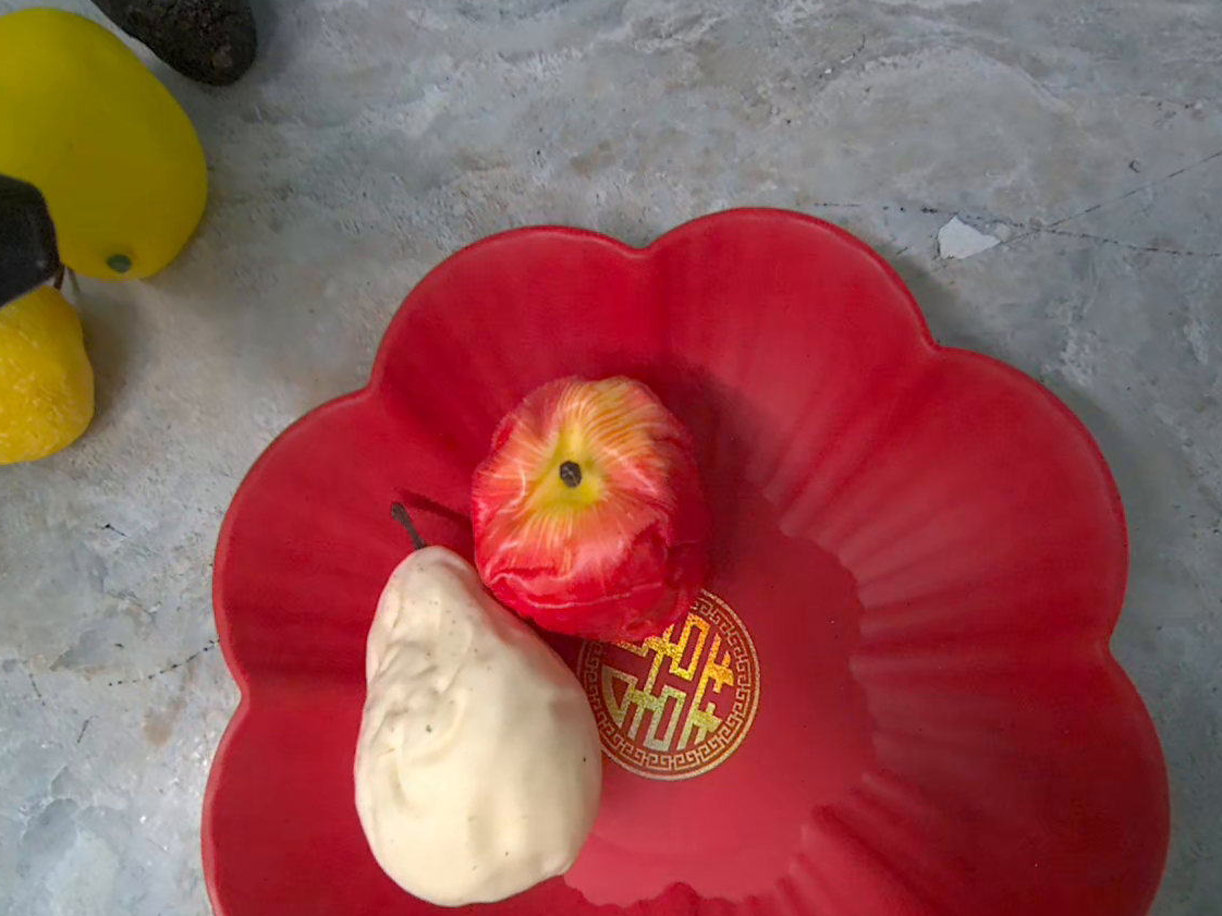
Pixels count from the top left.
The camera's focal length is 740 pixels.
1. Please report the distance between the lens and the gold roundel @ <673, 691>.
9.4 inches or so.
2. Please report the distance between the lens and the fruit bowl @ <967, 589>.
8.6 inches or so.
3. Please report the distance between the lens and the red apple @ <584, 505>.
7.2 inches or so.
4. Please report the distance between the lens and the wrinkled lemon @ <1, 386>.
8.9 inches or so.
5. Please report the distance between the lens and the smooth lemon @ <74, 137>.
9.1 inches or so.
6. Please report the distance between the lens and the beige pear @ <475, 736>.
6.8 inches or so.
